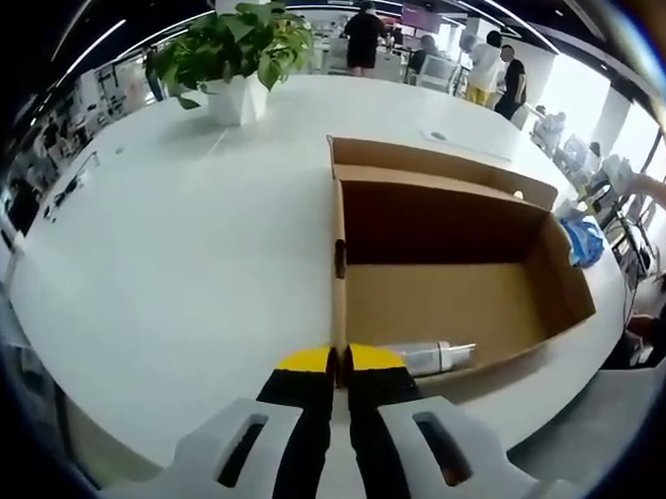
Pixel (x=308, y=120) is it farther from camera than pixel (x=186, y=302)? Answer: yes
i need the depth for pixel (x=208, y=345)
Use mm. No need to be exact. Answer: 179 millimeters
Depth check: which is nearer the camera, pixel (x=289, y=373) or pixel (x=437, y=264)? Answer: pixel (x=289, y=373)
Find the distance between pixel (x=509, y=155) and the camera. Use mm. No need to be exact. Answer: 471 millimeters
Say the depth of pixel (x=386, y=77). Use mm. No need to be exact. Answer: 2228 millimeters
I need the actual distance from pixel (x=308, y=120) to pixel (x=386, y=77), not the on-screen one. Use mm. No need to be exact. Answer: 2722 millimeters
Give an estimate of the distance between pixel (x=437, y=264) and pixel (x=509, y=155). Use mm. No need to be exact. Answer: 549 millimeters
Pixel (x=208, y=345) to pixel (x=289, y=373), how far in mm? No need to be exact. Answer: 145 millimeters
